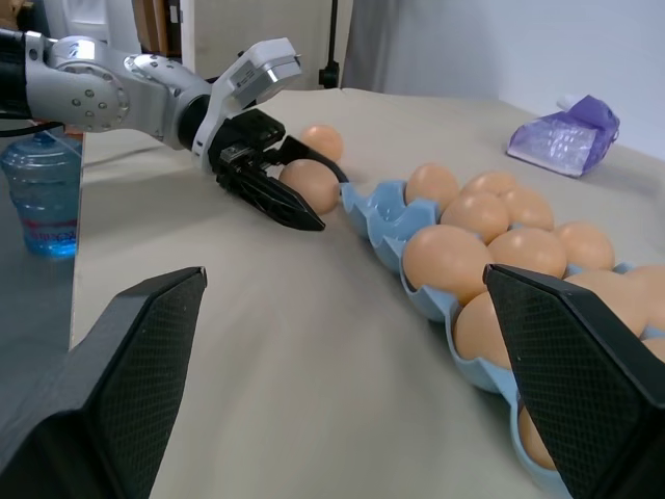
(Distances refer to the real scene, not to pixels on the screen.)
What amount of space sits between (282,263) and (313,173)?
0.081 meters

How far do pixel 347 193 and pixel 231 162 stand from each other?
0.285 ft

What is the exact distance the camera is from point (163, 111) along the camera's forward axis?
0.313 meters

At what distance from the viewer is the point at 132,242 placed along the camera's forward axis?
0.258 m

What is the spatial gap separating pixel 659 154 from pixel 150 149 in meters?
0.744

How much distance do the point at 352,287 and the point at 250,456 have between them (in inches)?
4.66

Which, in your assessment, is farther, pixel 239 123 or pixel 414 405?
pixel 239 123

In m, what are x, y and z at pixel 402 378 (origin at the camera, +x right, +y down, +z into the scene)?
(0.036, 0.061, 0.190)

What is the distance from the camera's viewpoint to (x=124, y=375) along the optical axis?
0.203 ft

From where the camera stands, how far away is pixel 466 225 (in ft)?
0.830

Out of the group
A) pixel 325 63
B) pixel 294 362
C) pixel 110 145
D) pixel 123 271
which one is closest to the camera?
pixel 294 362

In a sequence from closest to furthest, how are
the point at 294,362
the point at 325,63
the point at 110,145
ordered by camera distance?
the point at 294,362
the point at 110,145
the point at 325,63

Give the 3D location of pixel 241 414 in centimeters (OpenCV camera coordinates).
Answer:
(-3.4, 6.7, 16.5)

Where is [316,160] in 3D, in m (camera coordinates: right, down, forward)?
(-0.008, -0.073, 0.345)

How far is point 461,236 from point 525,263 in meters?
0.039

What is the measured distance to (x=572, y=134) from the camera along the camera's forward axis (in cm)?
49.6

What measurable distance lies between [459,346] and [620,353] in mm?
123

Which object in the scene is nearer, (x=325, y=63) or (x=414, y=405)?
(x=414, y=405)

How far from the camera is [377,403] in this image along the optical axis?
177 mm

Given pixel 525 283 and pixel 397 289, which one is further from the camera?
pixel 397 289

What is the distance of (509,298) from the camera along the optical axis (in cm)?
9.3

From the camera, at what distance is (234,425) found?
160mm

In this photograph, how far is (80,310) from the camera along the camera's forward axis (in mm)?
202
